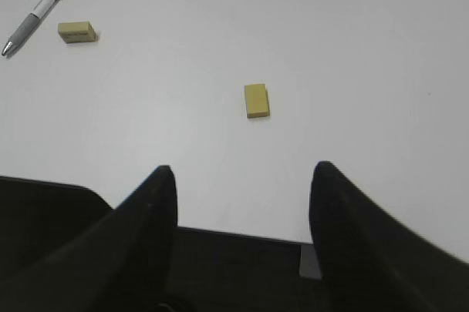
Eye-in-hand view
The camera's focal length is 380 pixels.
<question>What forward distance along the tool axis separates the fingertips from the eraser located at x=256, y=93 in metres?</question>
<answer>0.247 meters in the pointing direction.</answer>
<question>How far left/right must the TCP travel to sit in line with the eraser located at x=256, y=93 in metres?</question>
<answer>Roughly 0.016 meters right.</answer>
